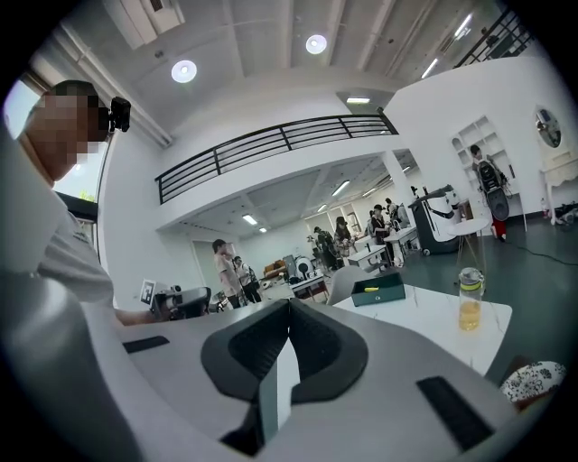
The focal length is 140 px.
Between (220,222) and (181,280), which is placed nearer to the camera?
(181,280)

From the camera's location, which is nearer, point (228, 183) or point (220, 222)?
point (228, 183)

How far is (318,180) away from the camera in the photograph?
133.19 inches

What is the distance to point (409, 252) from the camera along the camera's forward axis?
2552mm

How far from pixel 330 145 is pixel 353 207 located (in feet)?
13.112

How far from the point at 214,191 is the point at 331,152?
2323 millimetres

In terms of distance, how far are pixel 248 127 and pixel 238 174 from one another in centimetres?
137.0

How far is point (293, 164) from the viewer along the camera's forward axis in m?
2.311

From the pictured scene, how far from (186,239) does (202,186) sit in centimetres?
169.6

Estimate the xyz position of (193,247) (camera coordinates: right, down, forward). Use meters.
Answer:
(-2.571, 0.421, 3.159)

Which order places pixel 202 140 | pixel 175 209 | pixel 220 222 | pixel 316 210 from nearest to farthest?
pixel 175 209, pixel 202 140, pixel 220 222, pixel 316 210

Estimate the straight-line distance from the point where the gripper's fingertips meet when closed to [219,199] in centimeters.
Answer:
257.8

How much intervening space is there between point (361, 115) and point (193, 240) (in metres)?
5.629

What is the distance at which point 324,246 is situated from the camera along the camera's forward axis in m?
4.375

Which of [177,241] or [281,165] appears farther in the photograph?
[177,241]

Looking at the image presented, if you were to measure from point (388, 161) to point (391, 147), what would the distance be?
1.370 ft

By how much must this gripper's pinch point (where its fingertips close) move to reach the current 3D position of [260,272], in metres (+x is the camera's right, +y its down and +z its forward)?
(-1.260, 1.635, 5.403)

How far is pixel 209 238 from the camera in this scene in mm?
4080

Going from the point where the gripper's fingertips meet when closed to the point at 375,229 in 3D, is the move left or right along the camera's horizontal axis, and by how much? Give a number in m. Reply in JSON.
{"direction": "right", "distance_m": 1.954}

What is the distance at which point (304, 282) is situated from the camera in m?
2.155

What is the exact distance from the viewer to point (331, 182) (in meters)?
4.069

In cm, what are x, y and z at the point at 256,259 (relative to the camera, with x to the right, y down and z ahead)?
(-141.2, 115.3, 552.7)

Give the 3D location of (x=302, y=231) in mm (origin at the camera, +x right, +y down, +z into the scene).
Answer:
(473, -14, 5699)

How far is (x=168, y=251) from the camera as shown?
2275 mm

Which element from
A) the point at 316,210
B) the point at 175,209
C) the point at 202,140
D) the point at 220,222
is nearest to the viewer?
the point at 175,209

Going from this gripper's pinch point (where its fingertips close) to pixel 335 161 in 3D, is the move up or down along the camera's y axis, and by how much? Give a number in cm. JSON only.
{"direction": "up", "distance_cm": 141.4}

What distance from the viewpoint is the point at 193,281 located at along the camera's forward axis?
2.746 meters
